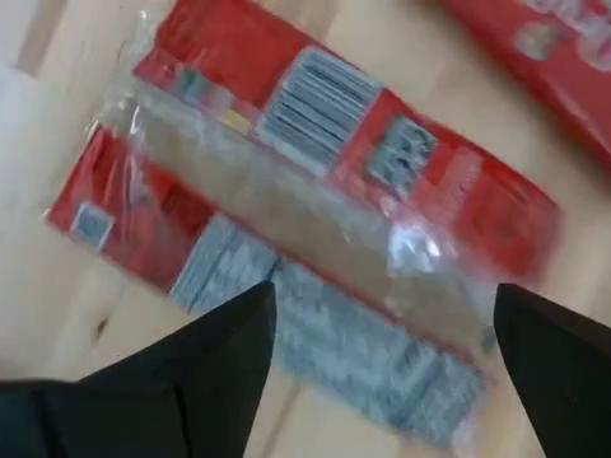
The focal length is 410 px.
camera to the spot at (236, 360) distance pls 3.1 inches
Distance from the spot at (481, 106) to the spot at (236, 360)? 5.0 inches
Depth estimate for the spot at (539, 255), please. 5.5 inches
